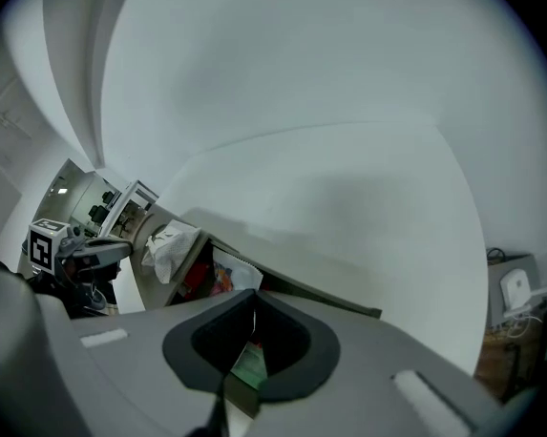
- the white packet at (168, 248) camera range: 115 millimeters.
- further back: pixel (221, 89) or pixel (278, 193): Pixel (221, 89).
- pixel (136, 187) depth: 1391 millimeters.
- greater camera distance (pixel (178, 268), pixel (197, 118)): Pixel (197, 118).
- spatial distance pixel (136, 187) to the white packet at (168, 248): 2152 millimeters.
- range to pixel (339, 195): 185 millimeters.
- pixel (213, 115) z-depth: 351 millimeters.
